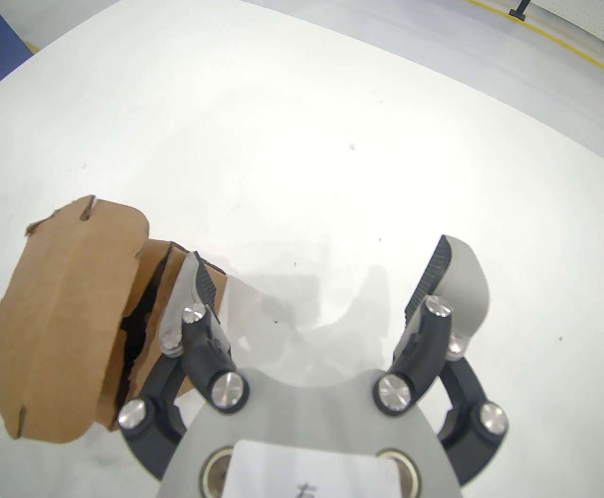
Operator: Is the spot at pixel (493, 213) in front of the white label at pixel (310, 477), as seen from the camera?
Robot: no
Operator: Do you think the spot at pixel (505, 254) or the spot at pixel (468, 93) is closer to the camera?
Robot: spot at pixel (505, 254)
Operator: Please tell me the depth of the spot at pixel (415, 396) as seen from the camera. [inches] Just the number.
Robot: 2.3
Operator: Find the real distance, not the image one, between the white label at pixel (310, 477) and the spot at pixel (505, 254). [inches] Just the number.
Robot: 9.6
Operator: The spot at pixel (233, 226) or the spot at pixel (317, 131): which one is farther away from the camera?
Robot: spot at pixel (317, 131)
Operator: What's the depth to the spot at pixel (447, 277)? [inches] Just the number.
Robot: 3.1
